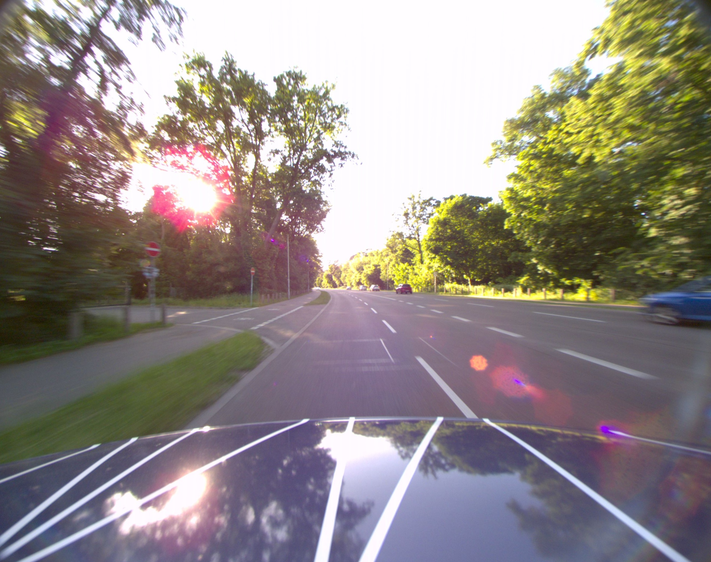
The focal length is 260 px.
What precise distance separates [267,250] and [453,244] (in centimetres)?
2476

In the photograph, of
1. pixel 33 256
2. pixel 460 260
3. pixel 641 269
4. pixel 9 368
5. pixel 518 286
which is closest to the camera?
pixel 9 368

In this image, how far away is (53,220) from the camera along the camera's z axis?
6798 mm

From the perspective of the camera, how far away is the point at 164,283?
1023 inches

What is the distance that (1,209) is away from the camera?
17.7 ft

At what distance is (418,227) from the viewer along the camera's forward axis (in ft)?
160

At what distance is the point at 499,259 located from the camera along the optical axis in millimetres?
33008

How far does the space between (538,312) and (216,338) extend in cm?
1358

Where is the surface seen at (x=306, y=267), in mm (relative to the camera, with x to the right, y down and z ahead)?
(-9619, -2575, 51314)

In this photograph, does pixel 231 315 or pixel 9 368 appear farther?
pixel 231 315

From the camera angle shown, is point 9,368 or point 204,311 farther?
point 204,311

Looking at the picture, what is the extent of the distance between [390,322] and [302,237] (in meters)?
40.7

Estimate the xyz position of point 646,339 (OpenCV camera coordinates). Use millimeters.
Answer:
(7188, 1456, 6489)

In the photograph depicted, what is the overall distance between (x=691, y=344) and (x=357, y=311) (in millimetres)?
12600

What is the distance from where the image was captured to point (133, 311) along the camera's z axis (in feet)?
61.9

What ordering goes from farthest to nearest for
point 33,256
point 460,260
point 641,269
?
point 460,260
point 641,269
point 33,256

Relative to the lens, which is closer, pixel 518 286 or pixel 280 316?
pixel 280 316

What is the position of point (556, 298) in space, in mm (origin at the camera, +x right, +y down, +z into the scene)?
(15288, 1354, 19997)

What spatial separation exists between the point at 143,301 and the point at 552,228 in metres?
34.8

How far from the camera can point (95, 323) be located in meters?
8.70

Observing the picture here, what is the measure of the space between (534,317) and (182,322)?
15.5m

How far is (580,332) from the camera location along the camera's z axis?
7609 mm

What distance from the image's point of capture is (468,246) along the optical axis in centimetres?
3178
